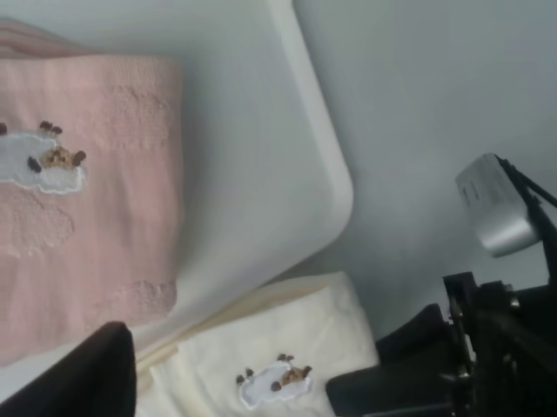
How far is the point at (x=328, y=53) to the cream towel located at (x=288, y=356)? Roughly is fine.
0.18 metres.
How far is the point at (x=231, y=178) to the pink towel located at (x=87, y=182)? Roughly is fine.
0.09 metres.
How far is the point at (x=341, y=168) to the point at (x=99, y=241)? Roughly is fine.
0.16 metres.
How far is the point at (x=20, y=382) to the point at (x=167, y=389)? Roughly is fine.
0.07 metres.
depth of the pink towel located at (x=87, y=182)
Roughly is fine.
0.22 metres.
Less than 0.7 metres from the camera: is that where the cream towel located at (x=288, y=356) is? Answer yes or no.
Yes.
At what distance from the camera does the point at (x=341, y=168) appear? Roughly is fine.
0.33 metres.
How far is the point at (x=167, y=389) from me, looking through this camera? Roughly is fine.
0.28 metres.
